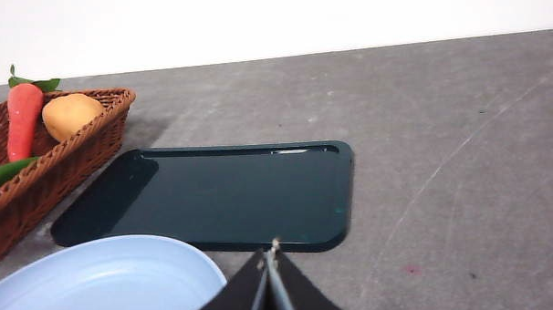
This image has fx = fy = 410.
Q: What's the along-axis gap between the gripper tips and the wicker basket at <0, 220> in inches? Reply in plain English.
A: The wicker basket at <0, 220> lies ahead of the gripper tips, along the gripper axis, by 7.9 in.
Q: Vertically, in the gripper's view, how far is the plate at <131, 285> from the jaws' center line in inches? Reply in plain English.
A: In the gripper's frame, the plate at <131, 285> sits relative to its pointing line, up or down, at 4.6 in down.
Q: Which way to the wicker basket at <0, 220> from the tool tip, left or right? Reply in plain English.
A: The wicker basket at <0, 220> is positioned to the gripper's left.
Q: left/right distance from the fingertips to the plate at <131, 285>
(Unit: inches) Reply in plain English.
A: The TCP must translate sideways to align with the plate at <131, 285>, by 4.1 in left.
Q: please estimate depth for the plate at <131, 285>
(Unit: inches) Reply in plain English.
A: The depth of the plate at <131, 285> is 12.3 in.
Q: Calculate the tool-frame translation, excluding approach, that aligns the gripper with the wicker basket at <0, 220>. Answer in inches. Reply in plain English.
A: The in-plane displacement from the gripper axis to the wicker basket at <0, 220> amounts to 8.7 in left and 3.2 in down.
